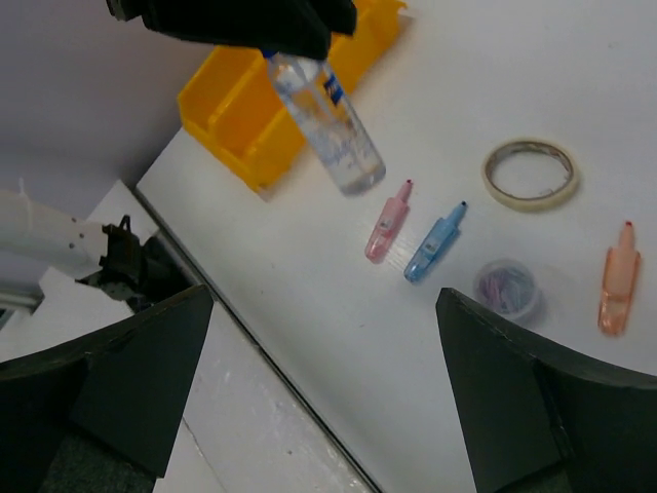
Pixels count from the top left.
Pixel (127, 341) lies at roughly 92 millimeters from the camera.
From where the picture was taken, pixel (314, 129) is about 221 millimeters away.
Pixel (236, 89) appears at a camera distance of 617 millimeters.
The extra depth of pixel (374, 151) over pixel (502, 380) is 156 millimeters.
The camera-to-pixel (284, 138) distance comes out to 583 millimeters.
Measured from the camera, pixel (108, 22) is 653 millimeters away.
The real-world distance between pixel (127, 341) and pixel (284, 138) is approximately 522 millimeters.
